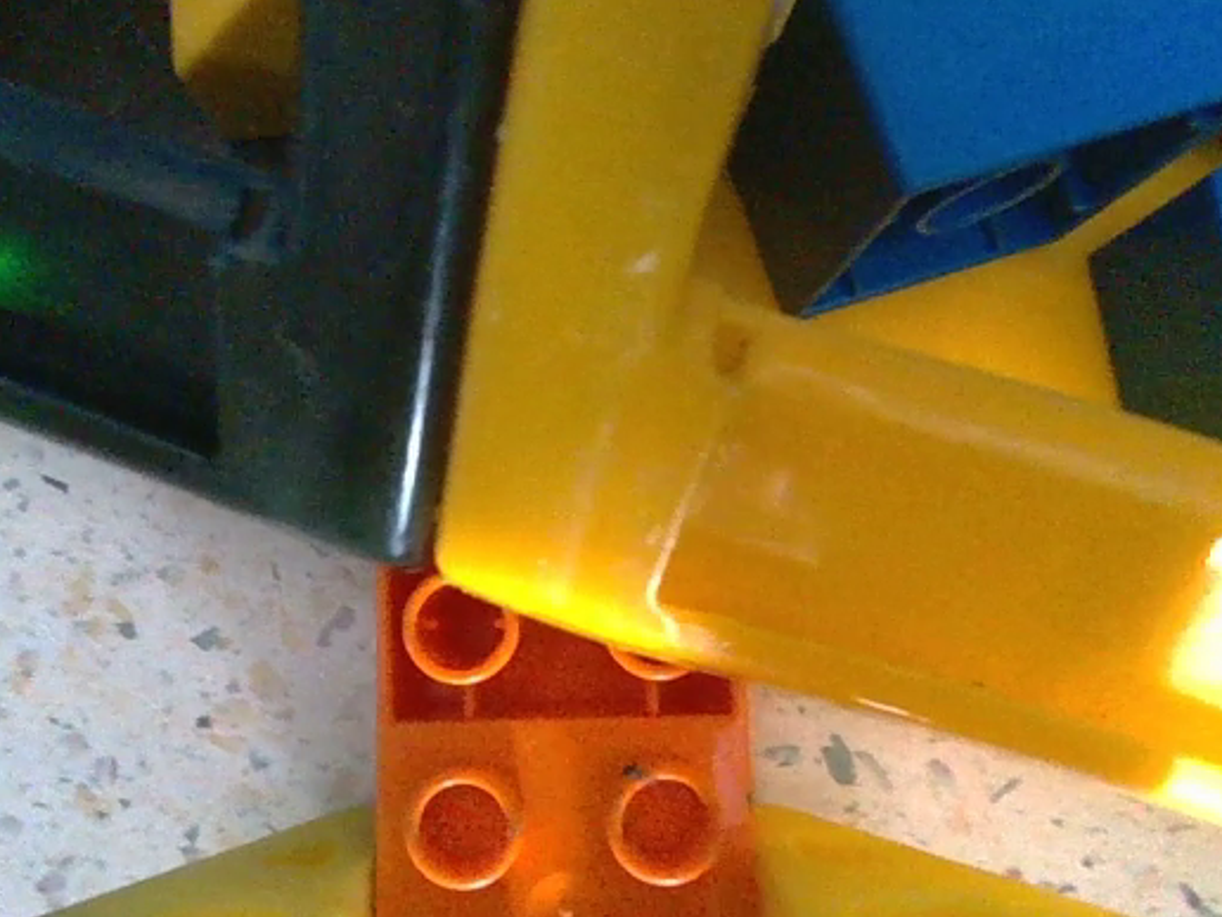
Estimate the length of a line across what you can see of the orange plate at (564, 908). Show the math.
Actual span ≈ 3.1 cm
Edges: (380, 819), (750, 825)
Span in pixels = √((750 - 380)² + (825 - 819)²) = 370 px
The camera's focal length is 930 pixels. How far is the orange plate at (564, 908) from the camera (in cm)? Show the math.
Depth = focal length · actual span / span in pixels = 930 · 3.1 / 370 = 7.8 cm
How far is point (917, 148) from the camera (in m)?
0.065
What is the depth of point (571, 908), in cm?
7.7
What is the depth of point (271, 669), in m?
0.097
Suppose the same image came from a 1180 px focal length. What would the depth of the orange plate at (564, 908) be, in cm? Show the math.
Depth = focal length · actual span / span in pixels = 1180 · 3.1 / 370 = 9.9 cm
